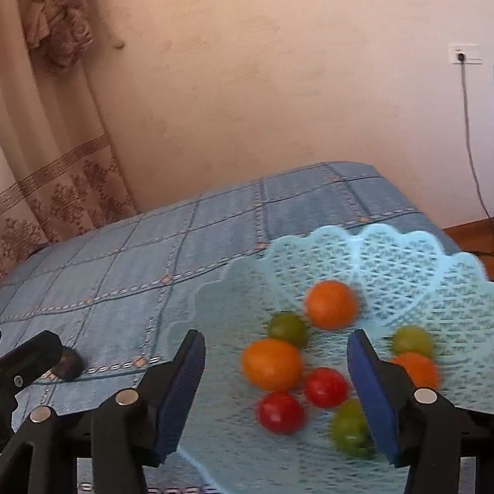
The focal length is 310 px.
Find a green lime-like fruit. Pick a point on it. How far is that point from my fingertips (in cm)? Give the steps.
Where the fingertips would meet: at (275, 345), depth ≈ 12.9 cm
Green lime-like fruit: at (286, 325), depth ≈ 21.8 cm
Forward = object depth - fingertip depth = 21.8 - 12.9 = 8.9 cm
Right of the fingertips ≈ 0.9 cm
Down from the fingertips ≈ 1.1 cm
Distance = √(forward² + right² + down²) = √(8.9² + 0.9² + 1.1²) = 9.0 cm
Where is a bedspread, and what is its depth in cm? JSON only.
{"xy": [109, 289], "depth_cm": 38.6}
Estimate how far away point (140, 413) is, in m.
0.069
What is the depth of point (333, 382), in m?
0.171
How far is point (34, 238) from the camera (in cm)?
65.2
